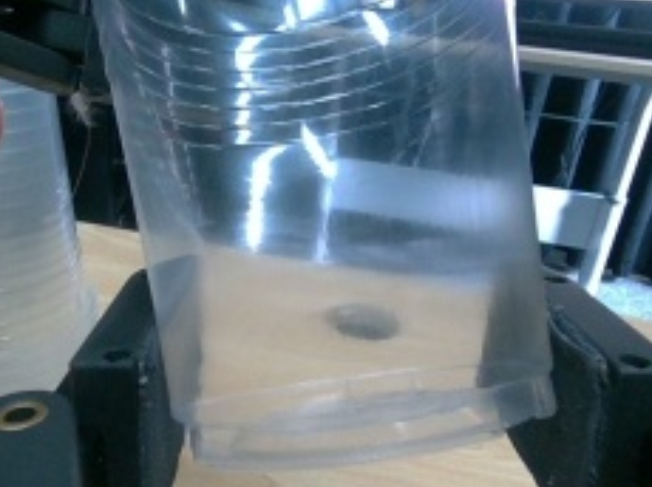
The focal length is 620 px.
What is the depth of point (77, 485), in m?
0.062
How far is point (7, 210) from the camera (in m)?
0.171
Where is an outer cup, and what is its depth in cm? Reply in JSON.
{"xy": [318, 100], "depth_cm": 8.0}
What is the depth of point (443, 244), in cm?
8.3
